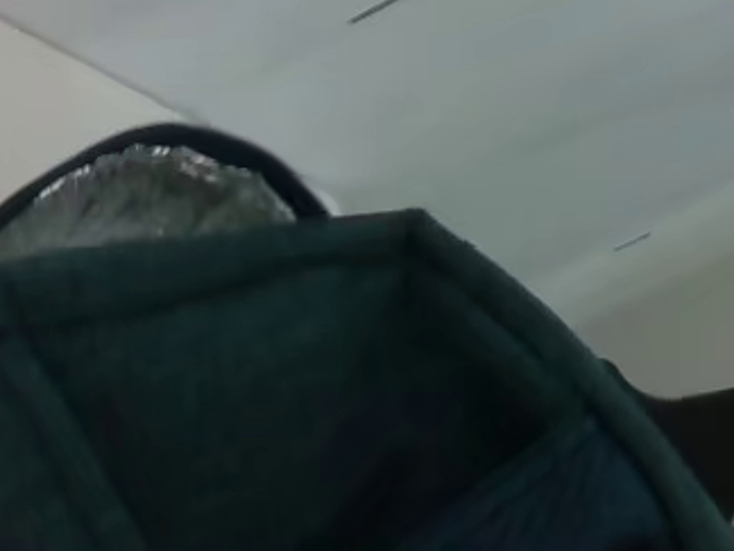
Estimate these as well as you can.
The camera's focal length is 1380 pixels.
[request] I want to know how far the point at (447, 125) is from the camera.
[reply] 0.849 m
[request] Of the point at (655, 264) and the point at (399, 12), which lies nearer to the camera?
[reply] the point at (399, 12)
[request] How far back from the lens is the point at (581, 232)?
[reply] 1.162 m
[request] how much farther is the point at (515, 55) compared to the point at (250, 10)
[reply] 0.136 m
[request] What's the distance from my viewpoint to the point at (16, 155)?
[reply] 0.563 m
